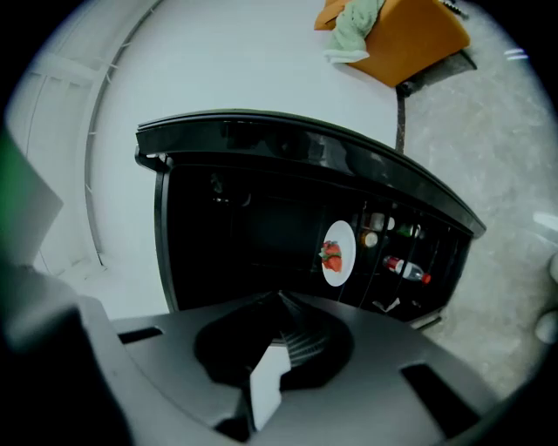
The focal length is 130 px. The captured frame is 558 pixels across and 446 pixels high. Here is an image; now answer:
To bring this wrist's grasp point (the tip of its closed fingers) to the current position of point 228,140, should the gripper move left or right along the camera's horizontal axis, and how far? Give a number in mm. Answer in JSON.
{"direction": "left", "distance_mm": 47}

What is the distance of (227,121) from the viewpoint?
4.29 inches

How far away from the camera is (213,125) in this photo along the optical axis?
0.111m

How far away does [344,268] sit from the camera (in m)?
0.242

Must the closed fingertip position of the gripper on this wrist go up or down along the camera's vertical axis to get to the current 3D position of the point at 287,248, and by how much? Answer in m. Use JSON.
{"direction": "down", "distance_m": 0.046}

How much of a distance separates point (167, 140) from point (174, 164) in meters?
0.054

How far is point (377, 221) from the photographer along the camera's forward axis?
0.356m

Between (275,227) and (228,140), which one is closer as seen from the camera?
(228,140)

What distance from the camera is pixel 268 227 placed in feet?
1.629

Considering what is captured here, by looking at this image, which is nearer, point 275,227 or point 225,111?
point 225,111

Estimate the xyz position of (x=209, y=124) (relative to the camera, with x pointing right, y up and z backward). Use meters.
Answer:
(-0.075, 0.106, -0.110)

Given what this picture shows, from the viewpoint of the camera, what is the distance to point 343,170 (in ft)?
0.431

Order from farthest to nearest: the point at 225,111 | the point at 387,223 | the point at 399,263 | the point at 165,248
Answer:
the point at 399,263
the point at 387,223
the point at 165,248
the point at 225,111

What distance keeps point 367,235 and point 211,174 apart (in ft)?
1.533

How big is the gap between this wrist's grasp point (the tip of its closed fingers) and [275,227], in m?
0.392

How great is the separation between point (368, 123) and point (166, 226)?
82.4cm

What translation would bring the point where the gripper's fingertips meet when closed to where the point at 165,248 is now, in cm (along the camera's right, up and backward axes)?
(-18.9, 1.0, -7.4)

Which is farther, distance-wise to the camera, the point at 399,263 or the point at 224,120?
the point at 399,263

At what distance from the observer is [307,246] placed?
1.647 ft

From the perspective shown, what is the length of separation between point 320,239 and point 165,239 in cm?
47.2

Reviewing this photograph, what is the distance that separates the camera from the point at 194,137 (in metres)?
0.116

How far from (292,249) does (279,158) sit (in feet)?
1.374

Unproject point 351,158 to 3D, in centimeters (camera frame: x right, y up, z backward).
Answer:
(7.7, 7.1, -12.3)

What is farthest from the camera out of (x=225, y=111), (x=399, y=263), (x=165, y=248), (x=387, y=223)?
(x=399, y=263)

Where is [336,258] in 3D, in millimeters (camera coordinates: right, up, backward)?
(124, -75, -268)

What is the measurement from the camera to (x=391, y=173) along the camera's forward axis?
4.98 inches

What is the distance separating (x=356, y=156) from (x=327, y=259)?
0.740 ft
